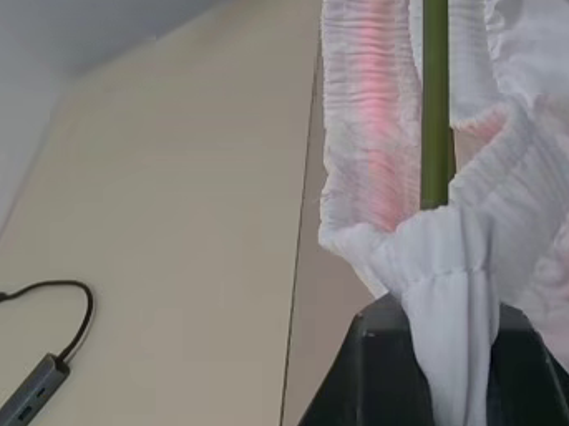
**Question:** Which one's nearer, the surface at (191,418) or the surface at (90,392)?
**Answer:** Measured from the camera, the closer of the surface at (191,418) and the surface at (90,392) is the surface at (191,418).

**Question:** What's nearer the camera in this picture, the surface at (425,372) or the surface at (111,347)?
**Answer:** Comparing how far the surface at (425,372) and the surface at (111,347) are from the camera, the nearer is the surface at (425,372).

**Question:** The surface at (40,110) — depth?
**Answer:** The estimated depth of the surface at (40,110) from the camera is 86.8 cm.

**Question:** Not the pixel distance, the real one: how far is the surface at (191,418) from the surface at (111,347)?
**Answer:** The vector from the surface at (191,418) to the surface at (111,347) has a length of 12.3 cm.

**Question:** From this vantage point, how far off is the surface at (239,406)?
**Answer:** The distance from the camera to the surface at (239,406) is 37.6 cm.

**Question:** For this image, determine the depth of the surface at (45,302).
**Answer:** The distance between the camera and the surface at (45,302) comes out to 59.3 cm.

